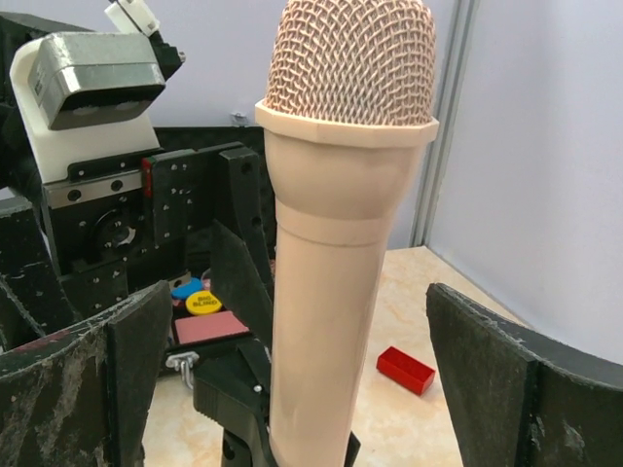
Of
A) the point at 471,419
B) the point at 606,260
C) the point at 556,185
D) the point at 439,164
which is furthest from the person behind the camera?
the point at 439,164

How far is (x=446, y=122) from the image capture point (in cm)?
80.3

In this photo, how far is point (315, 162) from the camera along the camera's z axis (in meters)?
0.106

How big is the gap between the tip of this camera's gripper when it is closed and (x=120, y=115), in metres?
0.120

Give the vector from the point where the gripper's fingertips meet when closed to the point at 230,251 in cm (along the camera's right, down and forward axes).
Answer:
(-4.3, -1.1, 9.7)

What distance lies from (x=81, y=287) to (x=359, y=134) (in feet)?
0.574

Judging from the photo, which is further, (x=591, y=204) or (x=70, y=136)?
(x=591, y=204)

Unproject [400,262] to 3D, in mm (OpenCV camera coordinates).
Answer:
(169, 55, 802)

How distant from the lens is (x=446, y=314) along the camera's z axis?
130 mm

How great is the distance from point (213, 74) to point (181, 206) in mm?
474

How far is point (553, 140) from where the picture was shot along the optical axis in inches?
24.24

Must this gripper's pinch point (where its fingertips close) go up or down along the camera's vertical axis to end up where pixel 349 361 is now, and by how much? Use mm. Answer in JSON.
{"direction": "down", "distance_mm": 21}

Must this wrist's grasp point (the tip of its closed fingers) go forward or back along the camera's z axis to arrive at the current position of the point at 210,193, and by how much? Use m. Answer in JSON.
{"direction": "forward", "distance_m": 0.095}

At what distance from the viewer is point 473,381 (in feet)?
0.355

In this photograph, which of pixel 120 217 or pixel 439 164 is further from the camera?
pixel 439 164

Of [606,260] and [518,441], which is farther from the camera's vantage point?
[606,260]

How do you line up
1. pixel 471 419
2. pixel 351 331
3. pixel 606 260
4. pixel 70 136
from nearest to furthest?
pixel 471 419
pixel 351 331
pixel 70 136
pixel 606 260

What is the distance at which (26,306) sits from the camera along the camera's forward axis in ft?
0.548

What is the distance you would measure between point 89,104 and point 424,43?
0.435ft

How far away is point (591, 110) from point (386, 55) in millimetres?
591

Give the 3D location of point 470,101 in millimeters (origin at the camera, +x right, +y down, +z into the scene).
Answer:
(287, -238, 759)

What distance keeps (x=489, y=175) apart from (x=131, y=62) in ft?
2.250

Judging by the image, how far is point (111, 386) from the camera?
0.102 m

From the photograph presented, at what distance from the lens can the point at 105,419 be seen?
100 millimetres

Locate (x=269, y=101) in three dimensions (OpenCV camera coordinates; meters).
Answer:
(-0.011, -0.035, 0.113)

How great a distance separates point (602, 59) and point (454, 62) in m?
0.263

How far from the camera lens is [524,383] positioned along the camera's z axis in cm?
8.3
